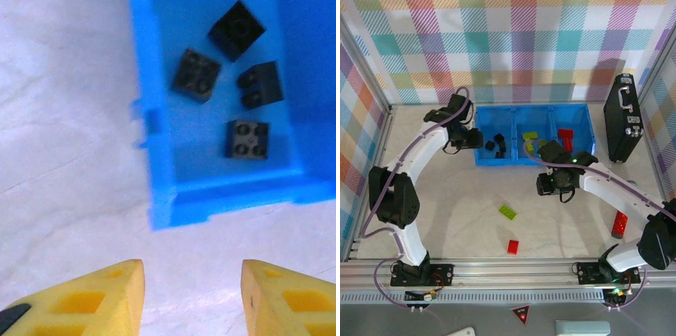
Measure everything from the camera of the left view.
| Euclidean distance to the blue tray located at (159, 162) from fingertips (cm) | 5.4 |
